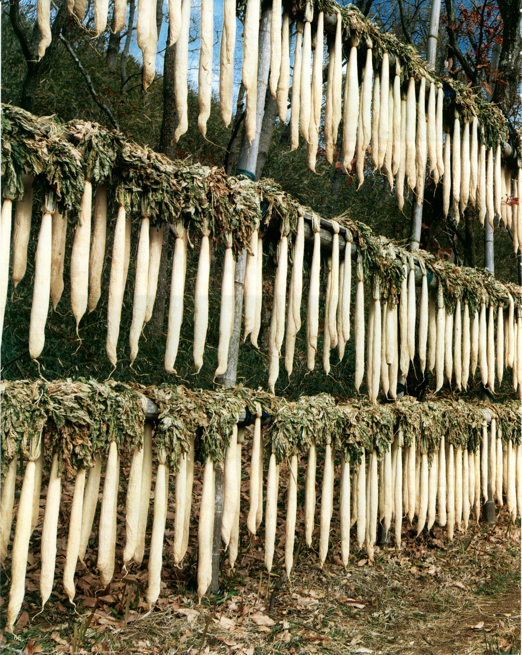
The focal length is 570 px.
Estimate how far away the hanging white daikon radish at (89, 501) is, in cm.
207.4
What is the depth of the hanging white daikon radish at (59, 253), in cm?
198.9
